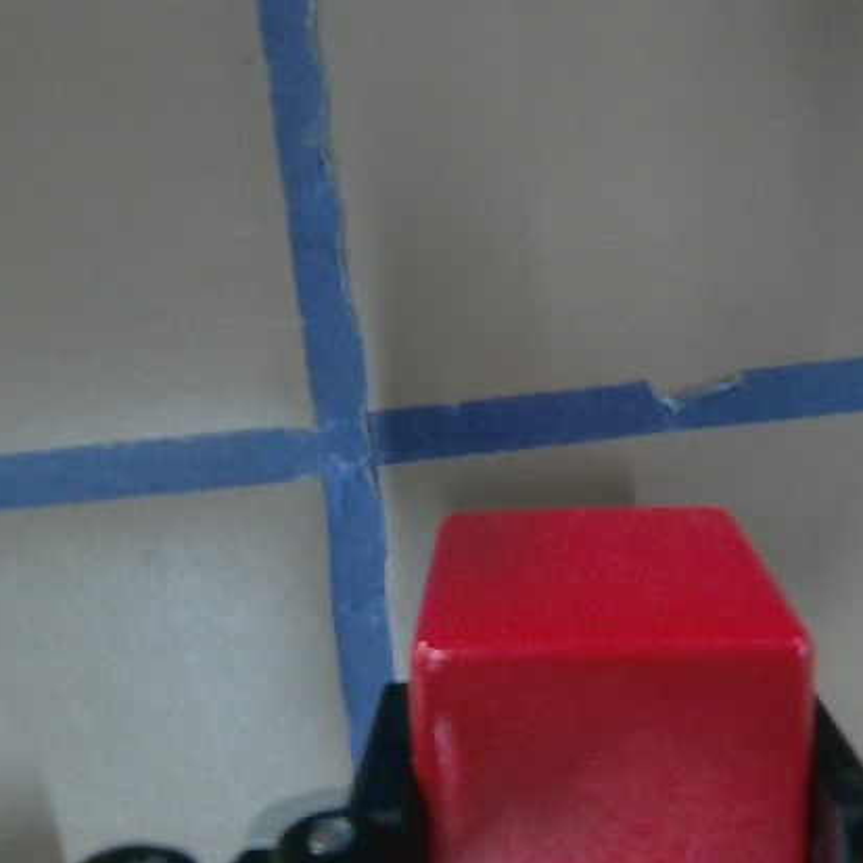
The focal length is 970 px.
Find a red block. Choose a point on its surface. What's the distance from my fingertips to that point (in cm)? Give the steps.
Where the fingertips would meet: pixel (596, 738), depth ~ 16.0 cm
Red block: pixel (613, 705), depth ~ 11.6 cm
Ahead = object depth - fingertip depth = 11.6 - 16.0 = -4.4 cm
Right of the fingertips ~ -0.1 cm
Down from the fingertips ~ -2.0 cm
Total distance = sqrt(ahead**2 + right**2 + down**2) = sqrt((-4.4)**2 + (-0.1)**2 + (-2.0)**2) = 4.8 cm
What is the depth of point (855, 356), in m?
0.173
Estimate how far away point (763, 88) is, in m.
0.163
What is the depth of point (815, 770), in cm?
12.9
